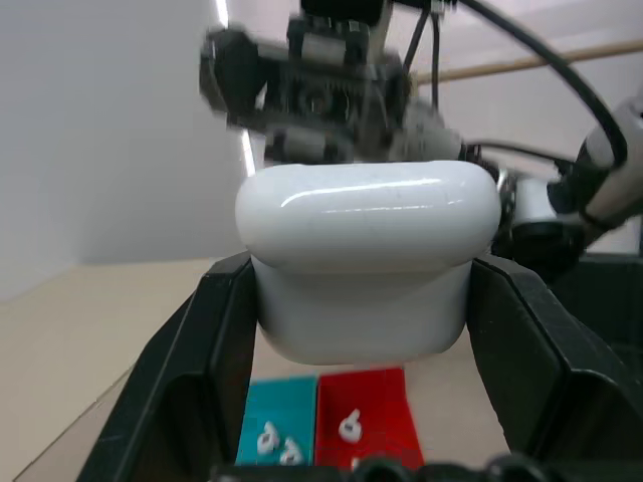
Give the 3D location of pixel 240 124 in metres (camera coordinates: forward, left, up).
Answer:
(0.163, 0.034, 0.049)

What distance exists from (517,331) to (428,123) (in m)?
0.219

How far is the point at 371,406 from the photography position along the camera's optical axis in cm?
32.3

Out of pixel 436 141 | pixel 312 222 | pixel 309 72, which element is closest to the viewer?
pixel 312 222

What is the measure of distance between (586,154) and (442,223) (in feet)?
0.977

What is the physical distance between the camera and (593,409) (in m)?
0.059

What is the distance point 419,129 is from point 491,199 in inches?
7.17

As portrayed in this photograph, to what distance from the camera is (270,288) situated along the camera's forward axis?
0.088m

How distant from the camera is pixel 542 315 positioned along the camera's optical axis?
66 mm

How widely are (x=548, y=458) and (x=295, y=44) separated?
0.154 m

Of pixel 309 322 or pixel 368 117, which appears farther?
pixel 368 117

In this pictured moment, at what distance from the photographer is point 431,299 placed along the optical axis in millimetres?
87

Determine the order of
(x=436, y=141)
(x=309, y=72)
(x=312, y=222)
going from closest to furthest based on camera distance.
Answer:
(x=312, y=222)
(x=309, y=72)
(x=436, y=141)

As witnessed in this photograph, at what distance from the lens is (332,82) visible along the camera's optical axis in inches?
6.31

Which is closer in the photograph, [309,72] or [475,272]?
[475,272]

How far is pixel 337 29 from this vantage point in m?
0.160

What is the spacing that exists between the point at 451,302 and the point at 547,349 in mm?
27

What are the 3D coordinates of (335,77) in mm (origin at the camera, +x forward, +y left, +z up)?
(160, -5, 67)

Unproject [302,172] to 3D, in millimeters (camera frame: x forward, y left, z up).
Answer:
(80, 4, 14)

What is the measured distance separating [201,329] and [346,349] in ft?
0.124

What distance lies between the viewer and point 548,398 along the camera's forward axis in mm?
61

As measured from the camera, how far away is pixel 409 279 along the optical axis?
86 mm

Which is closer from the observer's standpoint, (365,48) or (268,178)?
(268,178)
